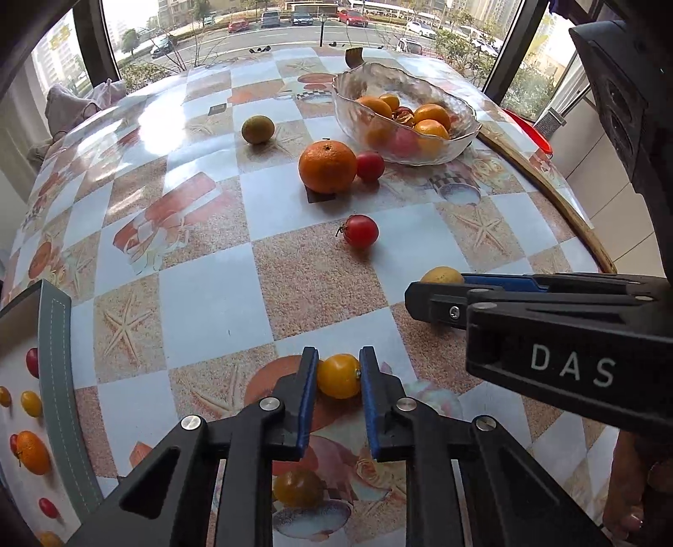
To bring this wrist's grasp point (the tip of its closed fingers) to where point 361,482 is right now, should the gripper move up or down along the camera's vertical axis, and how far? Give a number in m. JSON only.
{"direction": "down", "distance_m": 0.065}

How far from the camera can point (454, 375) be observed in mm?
132

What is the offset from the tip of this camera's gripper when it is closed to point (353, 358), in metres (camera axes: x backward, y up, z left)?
(0.013, 0.002, -0.007)

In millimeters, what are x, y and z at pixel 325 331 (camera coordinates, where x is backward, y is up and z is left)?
(-136, -23, 7)

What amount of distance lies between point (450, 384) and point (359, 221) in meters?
0.106

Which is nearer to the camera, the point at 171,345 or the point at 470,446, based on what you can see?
the point at 470,446

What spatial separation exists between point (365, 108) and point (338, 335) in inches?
5.57

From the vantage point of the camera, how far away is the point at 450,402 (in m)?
0.125

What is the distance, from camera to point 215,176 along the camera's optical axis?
17.1 cm

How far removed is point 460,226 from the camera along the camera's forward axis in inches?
6.81

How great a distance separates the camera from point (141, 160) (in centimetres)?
17.6

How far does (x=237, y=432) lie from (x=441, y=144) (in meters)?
0.193

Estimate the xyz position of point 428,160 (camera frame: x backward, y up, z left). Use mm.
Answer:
(-170, 95, -67)

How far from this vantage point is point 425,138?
0.471ft

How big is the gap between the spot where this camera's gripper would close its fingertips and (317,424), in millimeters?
38

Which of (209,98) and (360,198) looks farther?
(209,98)

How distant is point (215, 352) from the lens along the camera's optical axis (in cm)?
12.5

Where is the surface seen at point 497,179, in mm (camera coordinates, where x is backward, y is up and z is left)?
(-204, 106, -155)

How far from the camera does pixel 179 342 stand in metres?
0.124

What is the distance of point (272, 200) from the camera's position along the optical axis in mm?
165

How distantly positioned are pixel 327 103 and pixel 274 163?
11.2 cm

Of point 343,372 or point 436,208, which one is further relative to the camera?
point 436,208

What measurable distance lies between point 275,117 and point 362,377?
0.237 meters

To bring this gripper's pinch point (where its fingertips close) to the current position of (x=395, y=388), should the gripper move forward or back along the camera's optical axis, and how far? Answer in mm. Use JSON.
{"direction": "back", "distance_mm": 39}

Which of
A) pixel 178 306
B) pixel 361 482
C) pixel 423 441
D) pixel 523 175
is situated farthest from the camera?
pixel 523 175

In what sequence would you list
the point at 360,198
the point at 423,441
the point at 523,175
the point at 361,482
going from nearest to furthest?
the point at 423,441, the point at 361,482, the point at 360,198, the point at 523,175

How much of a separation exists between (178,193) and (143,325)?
4.04 inches
